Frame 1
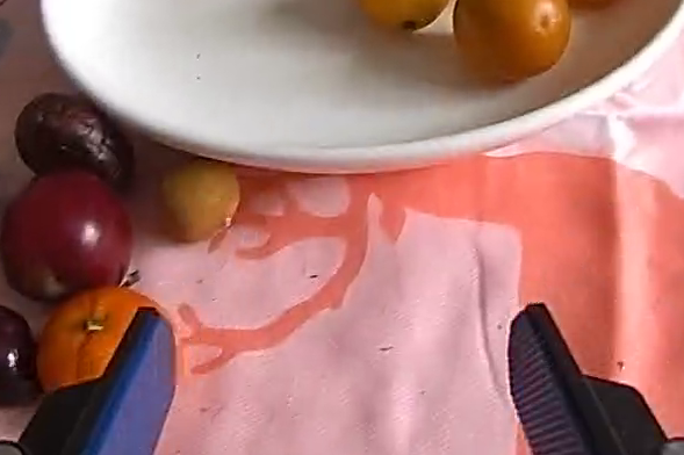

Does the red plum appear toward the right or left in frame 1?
left
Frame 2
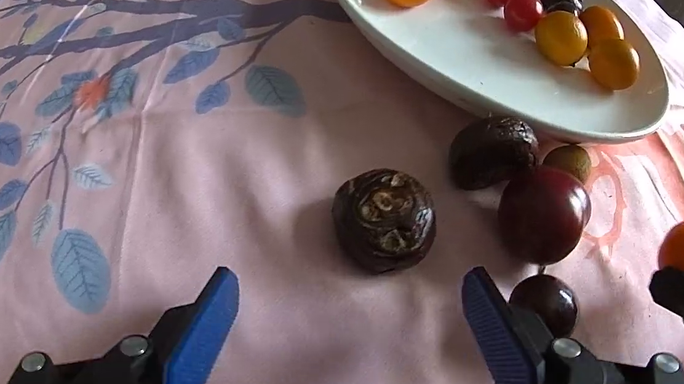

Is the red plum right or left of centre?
right
